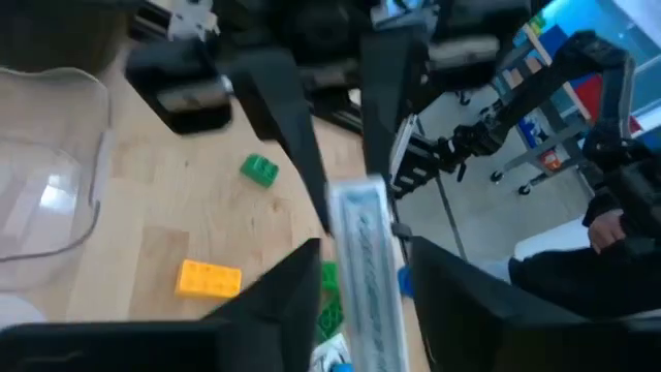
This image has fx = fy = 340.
what depth is the spot at column 590, row 150 at
(A) 0.590 metres
(B) 0.295 metres
A
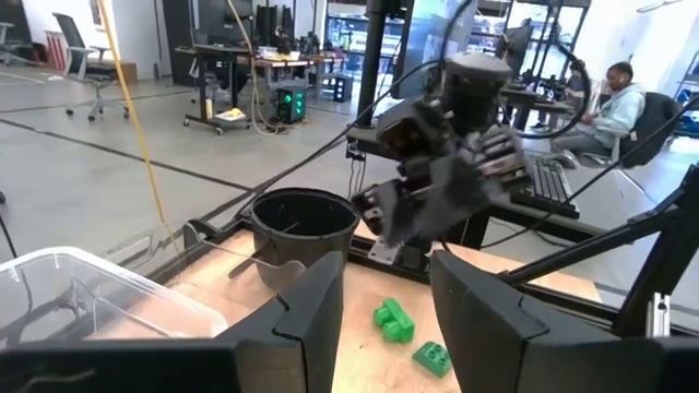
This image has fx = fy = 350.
what depth is the spot at column 265, row 127 at
(A) 2.977 metres
(B) 4.436 metres
(C) 6.611 metres
B
